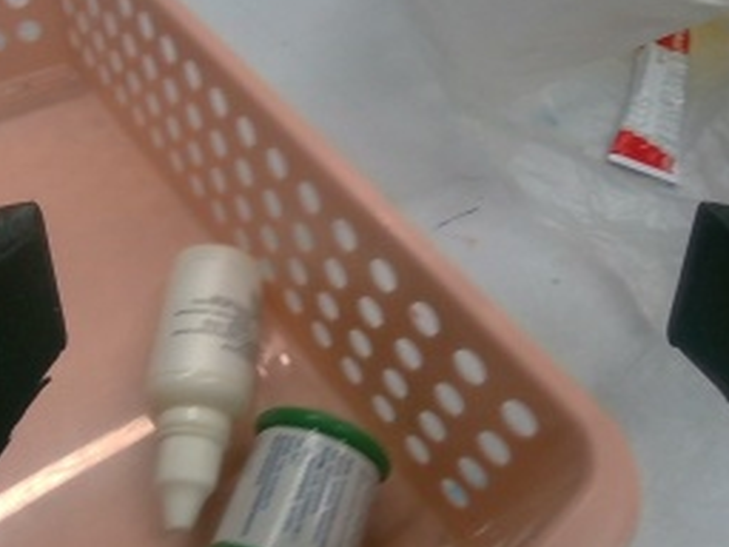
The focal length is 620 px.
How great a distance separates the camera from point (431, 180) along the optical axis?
0.880 feet

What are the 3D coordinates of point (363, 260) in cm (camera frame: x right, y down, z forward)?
(-0.1, -0.3, 15.5)

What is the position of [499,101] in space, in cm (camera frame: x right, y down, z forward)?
(6.5, -8.3, 30.1)

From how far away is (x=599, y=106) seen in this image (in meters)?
0.310

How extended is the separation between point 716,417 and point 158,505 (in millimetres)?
188

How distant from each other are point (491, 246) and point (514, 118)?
0.078 metres

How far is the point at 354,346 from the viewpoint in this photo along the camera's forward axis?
17.8 cm

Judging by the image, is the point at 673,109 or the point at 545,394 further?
the point at 673,109

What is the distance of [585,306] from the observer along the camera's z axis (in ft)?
0.791

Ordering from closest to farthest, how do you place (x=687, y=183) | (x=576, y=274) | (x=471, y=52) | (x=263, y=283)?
(x=263, y=283)
(x=576, y=274)
(x=687, y=183)
(x=471, y=52)

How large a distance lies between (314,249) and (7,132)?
165 mm

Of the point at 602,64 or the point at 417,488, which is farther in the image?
the point at 602,64

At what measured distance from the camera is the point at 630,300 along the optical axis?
0.245 meters

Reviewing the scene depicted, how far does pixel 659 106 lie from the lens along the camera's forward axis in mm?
306

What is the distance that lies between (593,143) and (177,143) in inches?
7.51

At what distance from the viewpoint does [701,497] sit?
0.667 feet

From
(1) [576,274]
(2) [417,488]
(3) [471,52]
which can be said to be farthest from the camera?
(3) [471,52]

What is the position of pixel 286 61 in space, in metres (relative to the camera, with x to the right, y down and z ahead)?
(-0.039, -0.105, 0.302)

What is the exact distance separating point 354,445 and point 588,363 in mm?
108

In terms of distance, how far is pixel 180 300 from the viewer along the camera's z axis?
182 mm

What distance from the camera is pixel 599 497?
0.369 ft

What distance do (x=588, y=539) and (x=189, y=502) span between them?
10.0 centimetres

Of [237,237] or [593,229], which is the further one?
[593,229]
